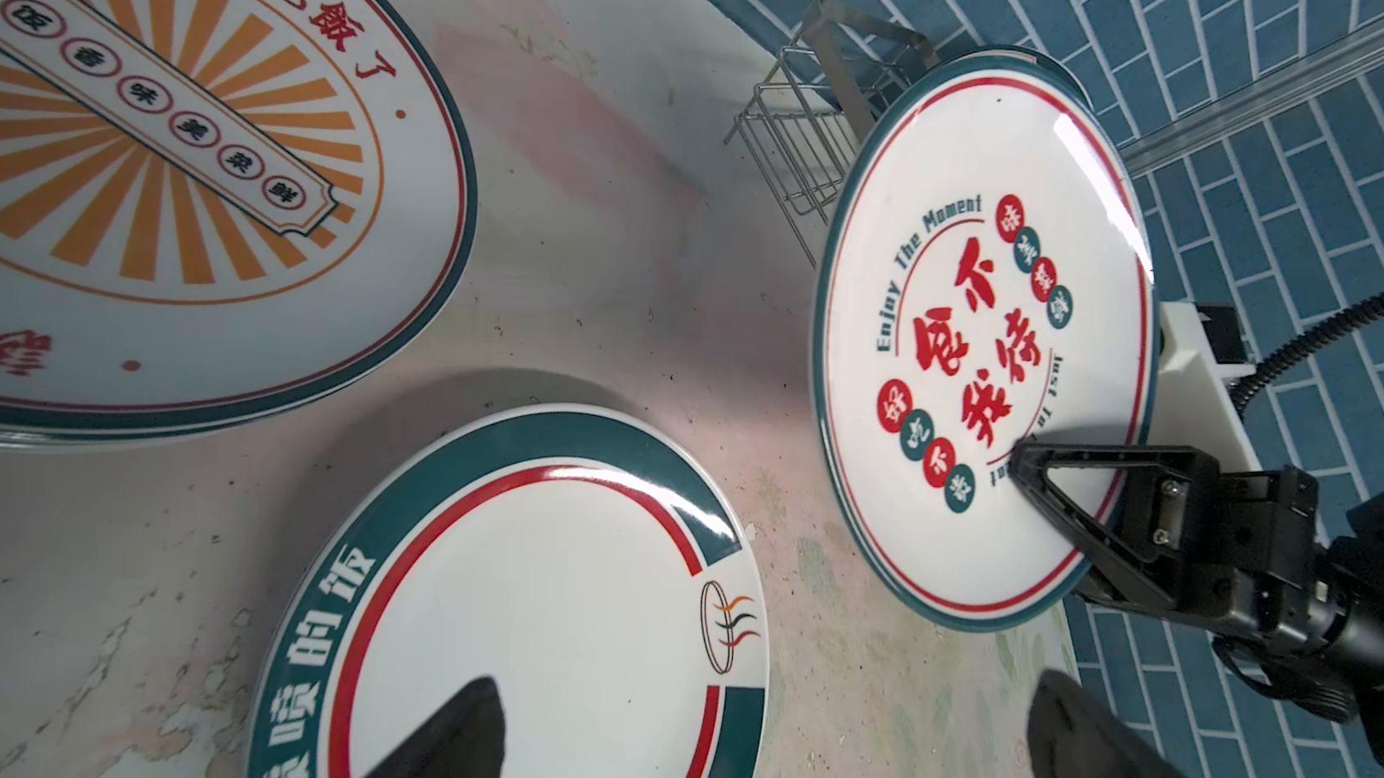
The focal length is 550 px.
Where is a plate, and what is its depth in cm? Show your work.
Position in the image: (544, 560)
Edges: (285, 615), (765, 615)
Size in pixels = 765 - 285 = 480 px
Real size ≈ 20.0 cm
Distance from the camera = focal length × real size / size in pixels = 550 × 20.0 / 480 = 22.9 cm
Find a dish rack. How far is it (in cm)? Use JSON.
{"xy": [803, 108], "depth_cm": 52.7}
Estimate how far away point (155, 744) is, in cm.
15.6
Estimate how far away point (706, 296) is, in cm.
36.8
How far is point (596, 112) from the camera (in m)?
0.34
